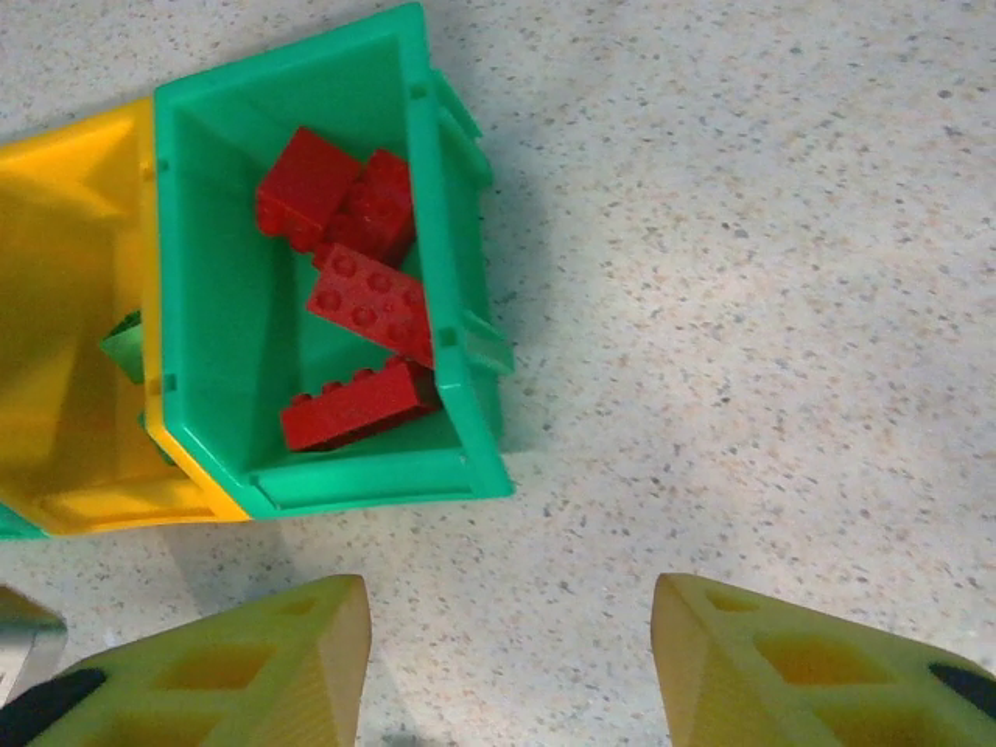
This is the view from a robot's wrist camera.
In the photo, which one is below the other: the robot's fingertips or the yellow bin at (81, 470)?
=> In the photo, the robot's fingertips are below the yellow bin at (81, 470).
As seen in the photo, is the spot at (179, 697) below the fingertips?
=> Yes.
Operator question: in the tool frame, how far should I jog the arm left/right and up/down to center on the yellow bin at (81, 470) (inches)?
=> The gripper should go 8.5 in left and 4.2 in down.
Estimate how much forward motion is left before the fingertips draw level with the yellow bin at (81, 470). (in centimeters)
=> It's 18.7 cm.
